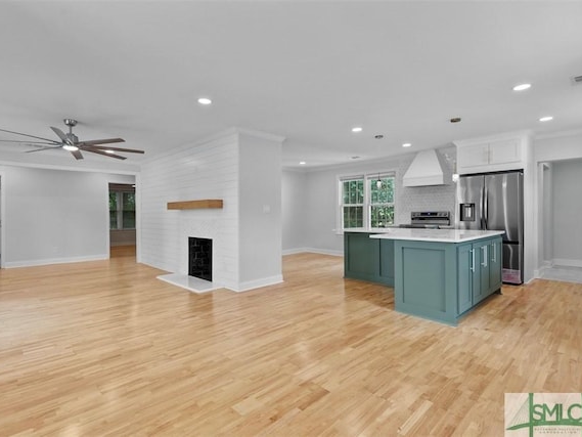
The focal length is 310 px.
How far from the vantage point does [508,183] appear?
5438 mm

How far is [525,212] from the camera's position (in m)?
5.37

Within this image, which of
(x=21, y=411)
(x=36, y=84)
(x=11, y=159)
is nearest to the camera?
(x=21, y=411)

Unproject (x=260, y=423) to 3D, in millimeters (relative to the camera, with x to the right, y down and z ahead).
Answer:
(-187, 1230, 1846)

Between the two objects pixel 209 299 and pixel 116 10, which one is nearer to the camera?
pixel 116 10

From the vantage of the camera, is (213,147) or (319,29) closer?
(319,29)

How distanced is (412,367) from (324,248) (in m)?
6.96

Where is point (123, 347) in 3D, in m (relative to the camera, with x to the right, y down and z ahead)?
(-1.60, 1.23, 2.88)

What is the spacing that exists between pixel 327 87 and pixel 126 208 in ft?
36.6

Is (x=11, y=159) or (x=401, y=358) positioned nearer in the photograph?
(x=401, y=358)

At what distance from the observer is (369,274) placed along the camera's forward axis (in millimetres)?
5469

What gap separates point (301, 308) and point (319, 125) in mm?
2826

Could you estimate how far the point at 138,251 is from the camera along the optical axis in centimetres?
813

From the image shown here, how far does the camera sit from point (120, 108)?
3990mm

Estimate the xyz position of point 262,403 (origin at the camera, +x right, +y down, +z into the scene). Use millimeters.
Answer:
(-193, 1229, 2038)

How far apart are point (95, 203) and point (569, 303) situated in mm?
10340

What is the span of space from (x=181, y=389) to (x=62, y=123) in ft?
14.6

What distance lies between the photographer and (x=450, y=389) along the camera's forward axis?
222 cm

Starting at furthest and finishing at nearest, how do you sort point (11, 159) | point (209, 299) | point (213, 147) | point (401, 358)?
point (11, 159) > point (213, 147) > point (209, 299) > point (401, 358)

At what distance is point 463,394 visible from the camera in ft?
7.09

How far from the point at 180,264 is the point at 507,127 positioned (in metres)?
6.52

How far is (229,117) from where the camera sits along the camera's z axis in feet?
14.4

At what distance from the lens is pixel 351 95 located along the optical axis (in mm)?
3685
